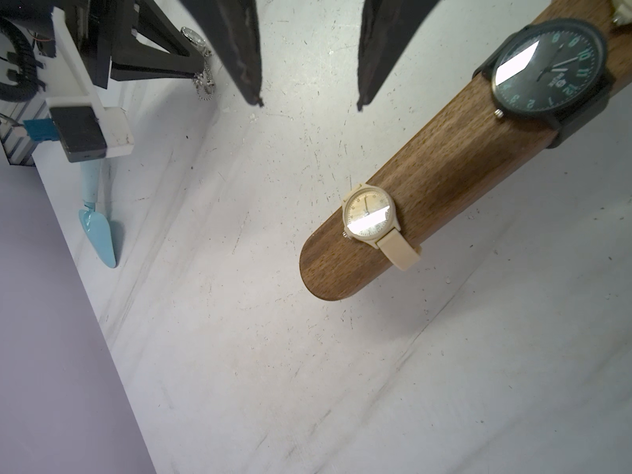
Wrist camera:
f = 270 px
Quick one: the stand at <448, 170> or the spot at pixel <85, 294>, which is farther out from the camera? The spot at pixel <85, 294>.
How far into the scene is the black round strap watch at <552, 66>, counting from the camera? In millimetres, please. 125 millimetres.
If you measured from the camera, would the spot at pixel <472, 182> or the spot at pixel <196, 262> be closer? The spot at pixel <472, 182>.
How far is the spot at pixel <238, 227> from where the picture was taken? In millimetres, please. 312 millimetres.
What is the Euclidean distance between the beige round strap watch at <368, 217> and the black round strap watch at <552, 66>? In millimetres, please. 104 millimetres.
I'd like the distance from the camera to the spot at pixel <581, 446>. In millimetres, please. 216 millimetres.
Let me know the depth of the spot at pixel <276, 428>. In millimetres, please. 328 millimetres.
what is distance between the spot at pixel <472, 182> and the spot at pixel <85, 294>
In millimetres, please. 639 millimetres.
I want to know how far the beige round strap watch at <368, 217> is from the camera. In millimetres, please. 164 millimetres.
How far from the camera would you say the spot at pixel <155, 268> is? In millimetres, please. 375 millimetres.
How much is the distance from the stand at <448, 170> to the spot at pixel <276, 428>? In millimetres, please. 337 millimetres.
